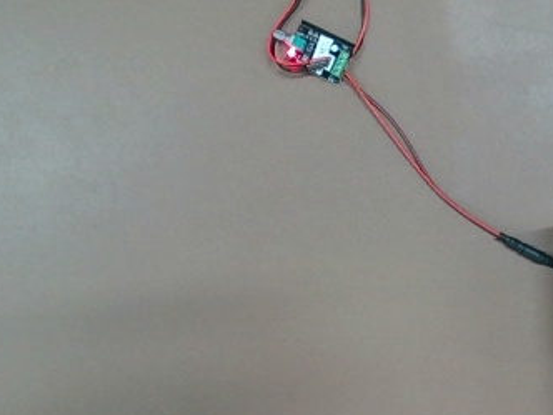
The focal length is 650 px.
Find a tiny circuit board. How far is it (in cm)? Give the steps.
Pixel: (320, 45)
Opposite edges: (292, 39), (347, 65)
Size in the image = sqrt((347 - 292)^2 + (65 - 39)^2) = 61 px
Actual size: about 5.1 cm
Distance from the camera = focal length * actual size / size in the image = 650 * 5.1 / 61 = 54.3 cm
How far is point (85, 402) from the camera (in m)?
0.604
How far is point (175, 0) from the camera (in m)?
0.538
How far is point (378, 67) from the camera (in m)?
0.542
